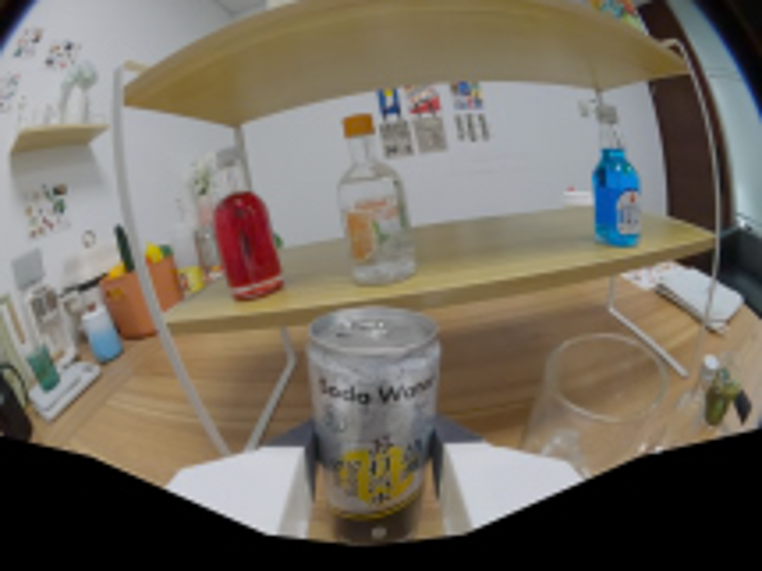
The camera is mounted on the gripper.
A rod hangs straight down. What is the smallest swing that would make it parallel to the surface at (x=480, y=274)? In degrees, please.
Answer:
89 deg.
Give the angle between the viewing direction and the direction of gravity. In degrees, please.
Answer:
71 deg.
